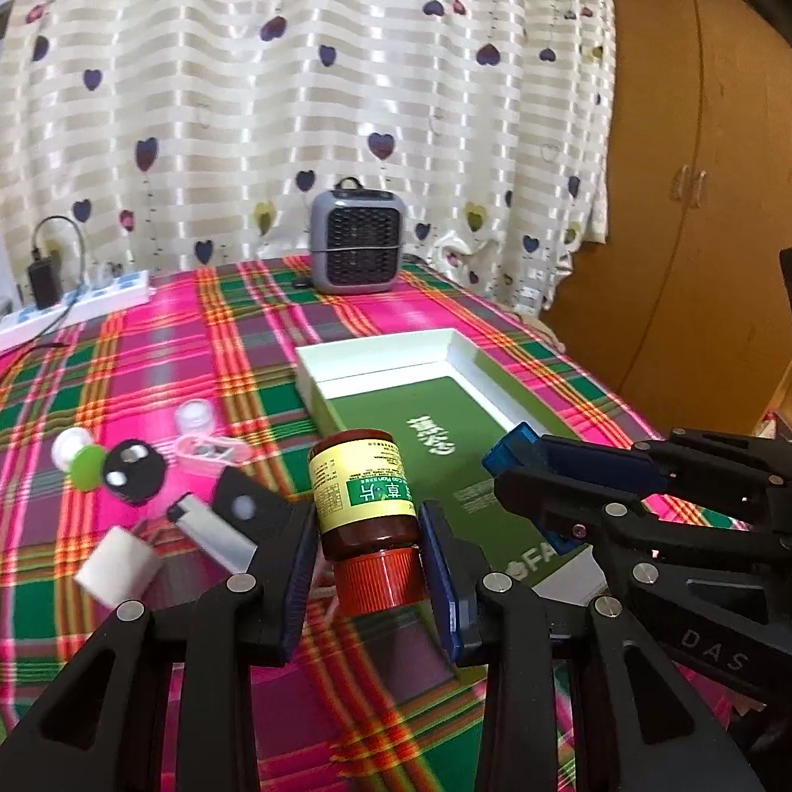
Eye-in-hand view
breadth of the brown medicine bottle (inches): 1.1
the white power strip at (130,290) depth value (inches): 15.5
